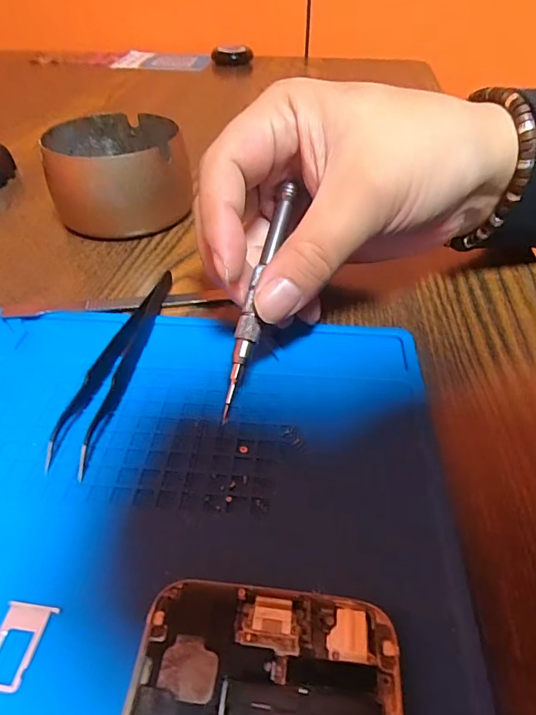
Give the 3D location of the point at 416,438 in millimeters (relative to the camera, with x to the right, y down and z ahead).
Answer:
(57, 31, 177)

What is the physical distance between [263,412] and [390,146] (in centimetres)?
11.1

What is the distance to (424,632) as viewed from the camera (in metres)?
0.13

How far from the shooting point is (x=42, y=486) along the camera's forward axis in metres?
0.16

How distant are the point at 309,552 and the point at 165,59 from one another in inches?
29.03

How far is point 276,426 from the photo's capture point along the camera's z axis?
179 mm

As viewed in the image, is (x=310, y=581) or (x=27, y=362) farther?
(x=27, y=362)

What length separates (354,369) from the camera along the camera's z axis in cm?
20.1

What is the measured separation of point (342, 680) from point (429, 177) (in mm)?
163

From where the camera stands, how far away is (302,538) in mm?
149

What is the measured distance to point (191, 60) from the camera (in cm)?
66.9

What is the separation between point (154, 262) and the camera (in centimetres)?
27.0

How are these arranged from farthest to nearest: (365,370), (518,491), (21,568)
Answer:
(365,370)
(518,491)
(21,568)

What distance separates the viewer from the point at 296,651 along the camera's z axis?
0.395ft

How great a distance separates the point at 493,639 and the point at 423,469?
5.4 cm

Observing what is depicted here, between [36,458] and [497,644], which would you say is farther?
[36,458]

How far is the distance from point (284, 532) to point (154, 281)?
0.516 ft

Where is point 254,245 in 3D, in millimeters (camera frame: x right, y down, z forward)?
(-6, -53, 220)

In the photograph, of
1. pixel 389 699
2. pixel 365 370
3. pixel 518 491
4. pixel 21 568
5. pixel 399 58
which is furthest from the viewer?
pixel 399 58

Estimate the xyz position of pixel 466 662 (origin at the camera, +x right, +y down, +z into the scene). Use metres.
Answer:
(0.054, 0.082, 0.125)

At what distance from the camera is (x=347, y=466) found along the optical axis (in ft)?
0.55

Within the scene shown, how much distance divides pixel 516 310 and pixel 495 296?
0.045 feet

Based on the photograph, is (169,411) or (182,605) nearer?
(182,605)
